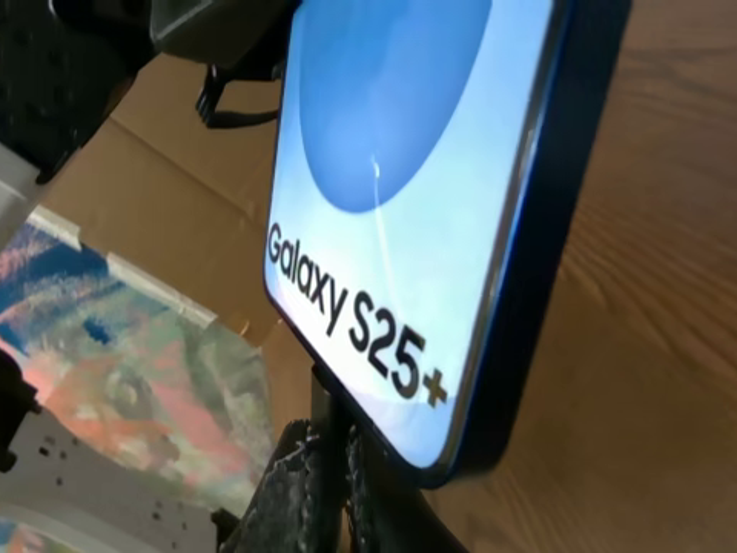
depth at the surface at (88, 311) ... 901 mm
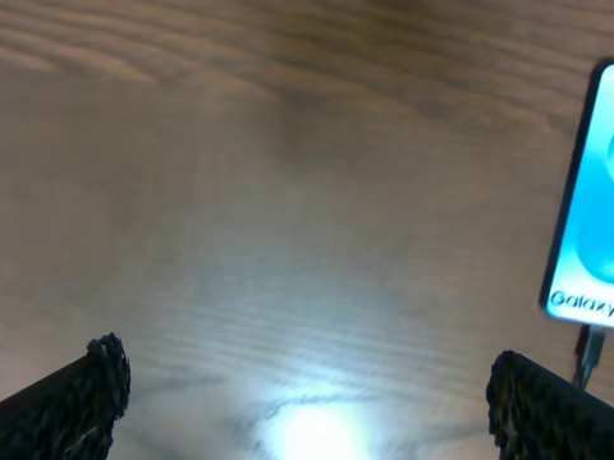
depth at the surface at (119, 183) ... 258 mm
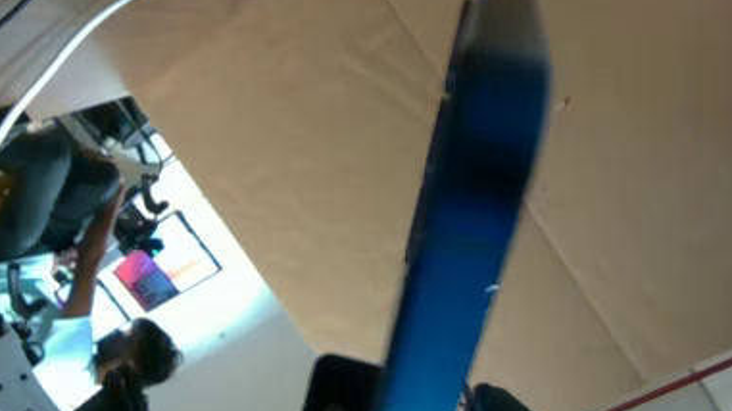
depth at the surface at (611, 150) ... 857 mm
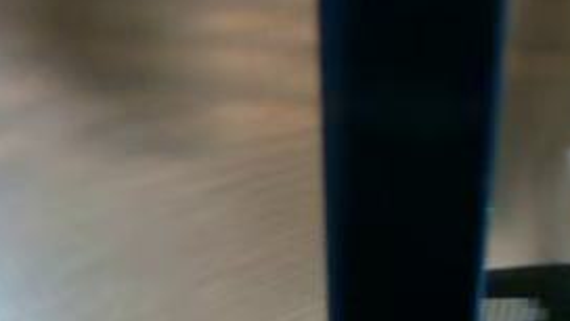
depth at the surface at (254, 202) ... 249 mm
